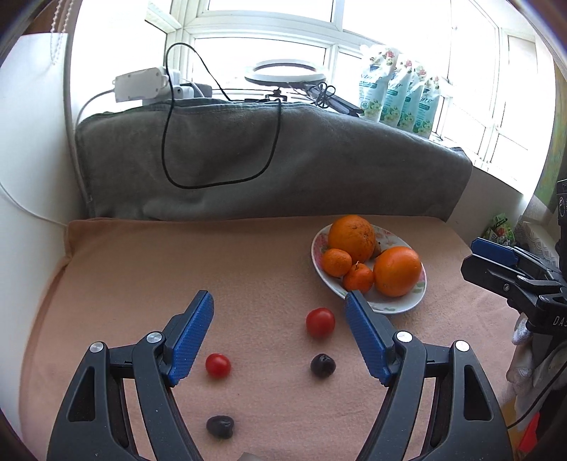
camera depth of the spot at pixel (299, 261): 31 cm
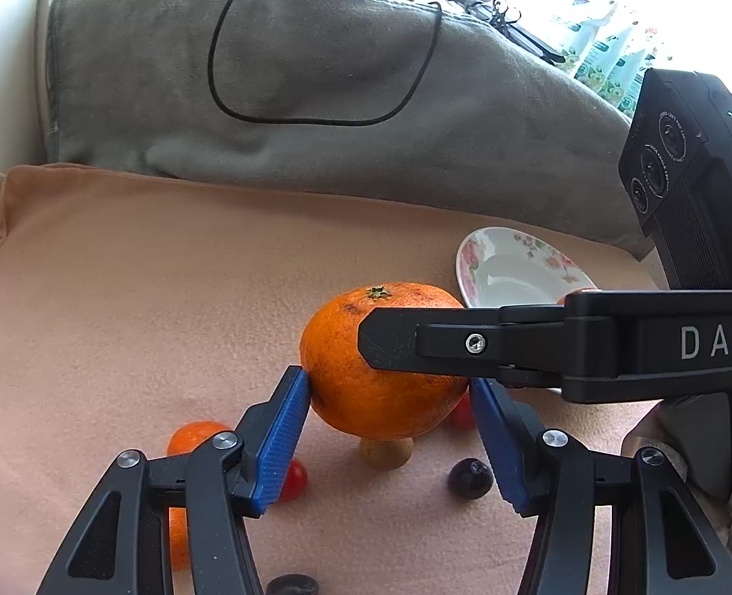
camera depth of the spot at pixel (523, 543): 15 cm
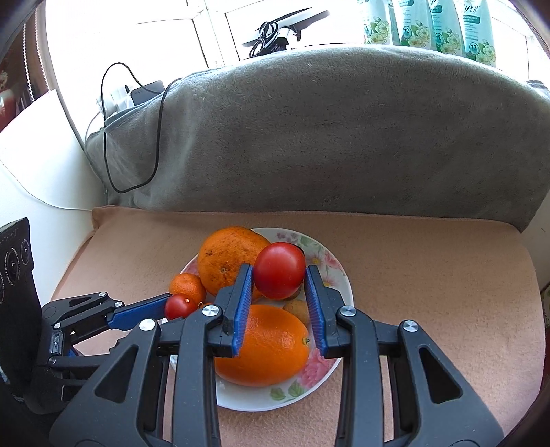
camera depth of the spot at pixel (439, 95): 11 cm
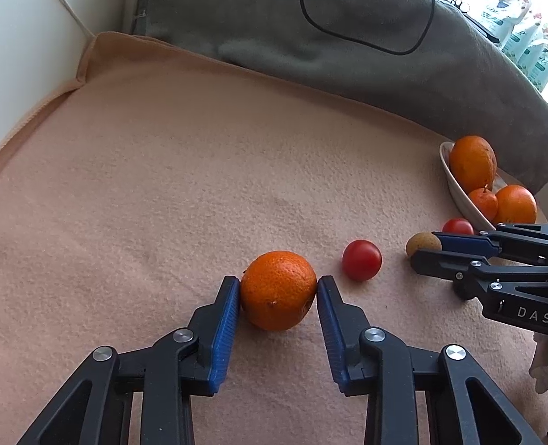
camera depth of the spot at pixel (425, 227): 22 cm
